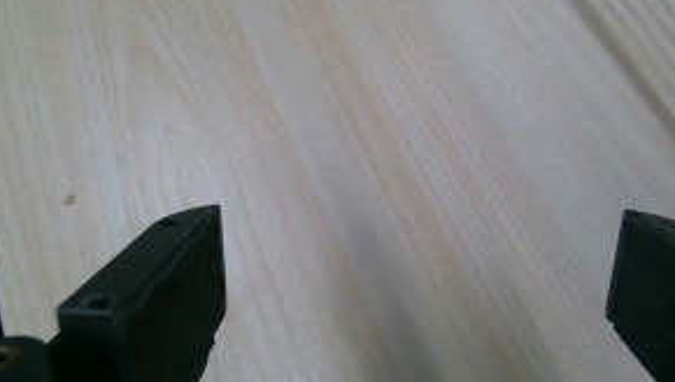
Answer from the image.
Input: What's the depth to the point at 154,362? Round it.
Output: approx. 0.07 m
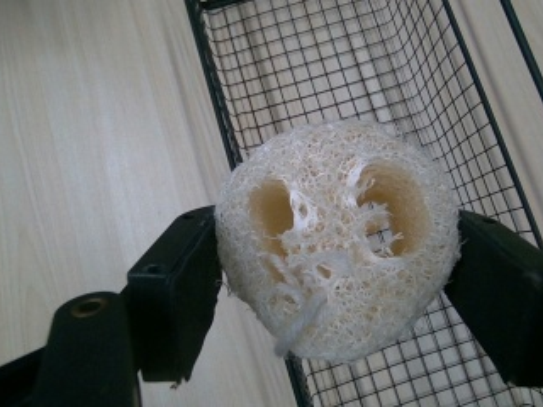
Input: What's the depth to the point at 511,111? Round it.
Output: approx. 0.27 m
